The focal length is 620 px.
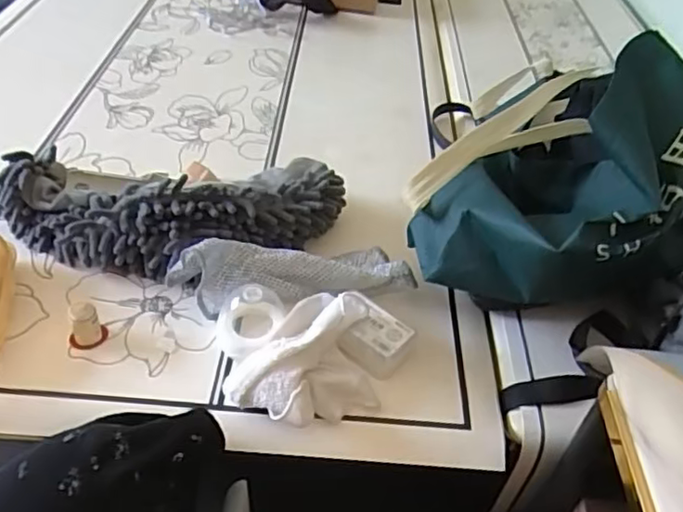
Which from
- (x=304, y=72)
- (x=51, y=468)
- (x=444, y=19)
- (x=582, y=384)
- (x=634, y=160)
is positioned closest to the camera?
(x=51, y=468)

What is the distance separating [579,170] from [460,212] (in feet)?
0.408

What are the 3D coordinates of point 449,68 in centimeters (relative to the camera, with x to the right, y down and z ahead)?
(19.1, -33.1, 108.7)

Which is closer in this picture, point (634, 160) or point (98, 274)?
point (634, 160)

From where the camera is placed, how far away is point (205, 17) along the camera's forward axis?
101.8cm

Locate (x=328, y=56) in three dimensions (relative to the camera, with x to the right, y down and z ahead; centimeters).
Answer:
(-2.0, -32.1, 99.3)

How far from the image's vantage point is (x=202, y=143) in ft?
2.509

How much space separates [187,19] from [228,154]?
401mm

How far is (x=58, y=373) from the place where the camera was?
0.504 m

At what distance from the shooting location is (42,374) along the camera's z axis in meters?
0.501

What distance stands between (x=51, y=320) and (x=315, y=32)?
67.9 centimetres

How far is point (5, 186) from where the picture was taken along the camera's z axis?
592 mm

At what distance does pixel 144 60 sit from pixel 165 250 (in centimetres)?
46.7

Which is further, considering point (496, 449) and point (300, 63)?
point (300, 63)

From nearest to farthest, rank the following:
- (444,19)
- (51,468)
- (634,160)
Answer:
(51,468), (634,160), (444,19)

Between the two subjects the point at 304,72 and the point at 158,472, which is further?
the point at 304,72

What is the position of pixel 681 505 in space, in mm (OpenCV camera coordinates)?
(173, 127, 310)

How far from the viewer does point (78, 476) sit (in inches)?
15.02

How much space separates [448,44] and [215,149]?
551 mm

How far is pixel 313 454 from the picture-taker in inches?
18.83

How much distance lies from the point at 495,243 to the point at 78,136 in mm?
530

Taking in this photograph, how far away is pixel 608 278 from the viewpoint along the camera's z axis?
56.2 centimetres

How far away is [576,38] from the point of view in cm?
115.2
